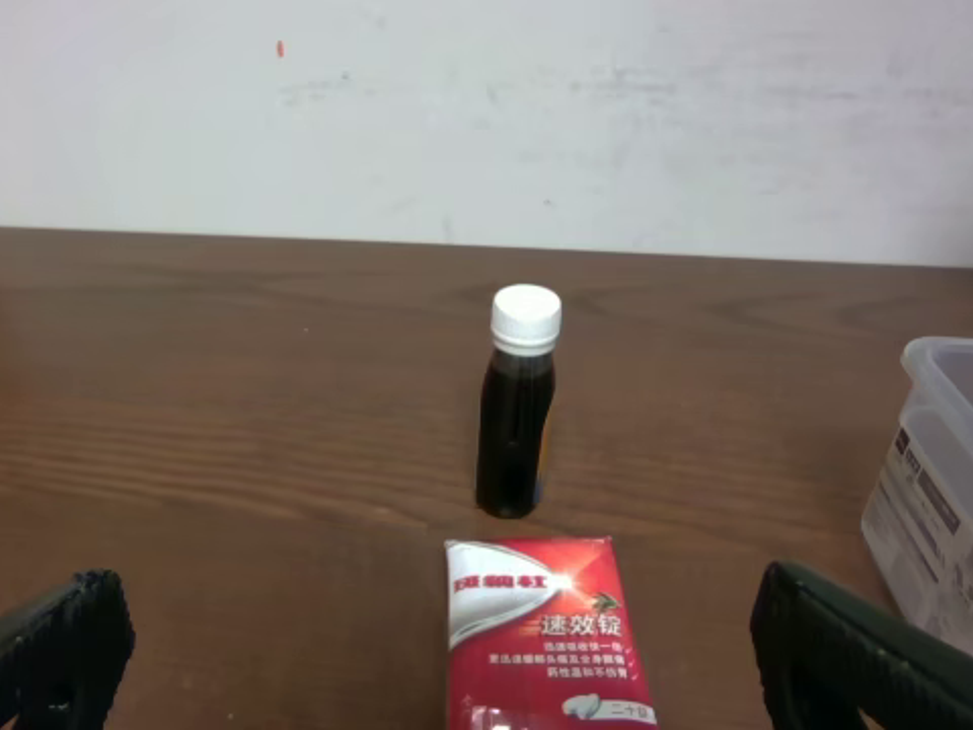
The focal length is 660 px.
**The white cap near (528, 305) remains still. In the picture, must the container near (969, 505) travel down or up to get to it? Format: JSON**
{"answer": "up"}

**In the image, to move the white cap near (528, 305) to the red packet, is the direction down or up? Format: JSON**
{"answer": "down"}

**To place the container near (969, 505) at the red packet, which direction across the image would it travel, left or right? Format: JSON**
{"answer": "left"}

**To bring the container near (969, 505) to the white cap near (528, 305), is the motion to the right or to the left in the image? Format: JSON**
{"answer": "left"}

